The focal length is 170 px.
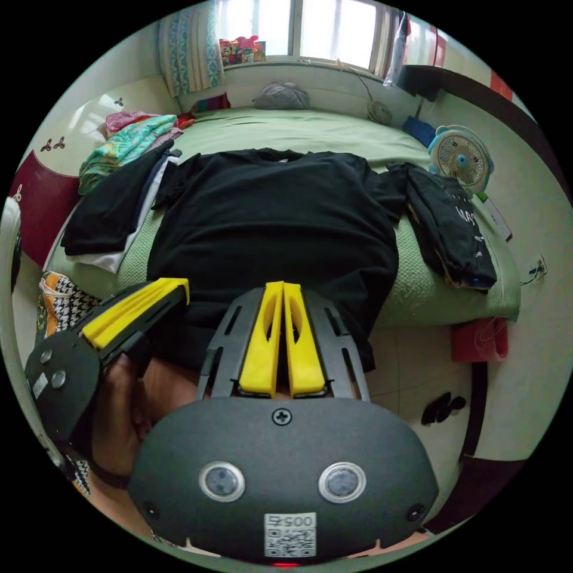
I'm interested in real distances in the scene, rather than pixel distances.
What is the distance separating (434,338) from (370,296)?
2.523ft

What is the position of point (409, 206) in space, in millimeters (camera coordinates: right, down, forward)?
(252, -173, 268)

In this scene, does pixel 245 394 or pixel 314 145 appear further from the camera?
pixel 314 145

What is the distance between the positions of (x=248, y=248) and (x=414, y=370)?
2.725ft

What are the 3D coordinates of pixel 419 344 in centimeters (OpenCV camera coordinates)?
(61.9, 25.5, 61.4)

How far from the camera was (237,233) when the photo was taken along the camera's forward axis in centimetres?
25.1

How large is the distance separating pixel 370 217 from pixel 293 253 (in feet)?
0.516

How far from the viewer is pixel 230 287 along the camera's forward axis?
228mm

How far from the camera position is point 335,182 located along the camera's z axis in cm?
29.4

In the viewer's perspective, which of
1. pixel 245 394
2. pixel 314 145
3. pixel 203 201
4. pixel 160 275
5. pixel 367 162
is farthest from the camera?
pixel 314 145

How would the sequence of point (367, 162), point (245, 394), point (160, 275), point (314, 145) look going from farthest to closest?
1. point (314, 145)
2. point (367, 162)
3. point (160, 275)
4. point (245, 394)

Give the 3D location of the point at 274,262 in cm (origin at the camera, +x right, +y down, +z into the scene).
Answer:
(-1.9, -3.8, 23.6)

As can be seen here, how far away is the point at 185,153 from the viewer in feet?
1.283

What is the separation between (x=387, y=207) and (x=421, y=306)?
0.665 ft

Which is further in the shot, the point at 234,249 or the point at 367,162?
the point at 367,162

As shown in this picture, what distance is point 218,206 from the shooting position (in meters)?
0.272

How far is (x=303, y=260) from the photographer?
23.6cm

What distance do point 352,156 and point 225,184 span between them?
12.52 inches

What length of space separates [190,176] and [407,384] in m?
1.047

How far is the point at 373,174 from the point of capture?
32.4 centimetres

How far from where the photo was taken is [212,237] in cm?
25.0

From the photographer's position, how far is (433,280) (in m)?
0.230
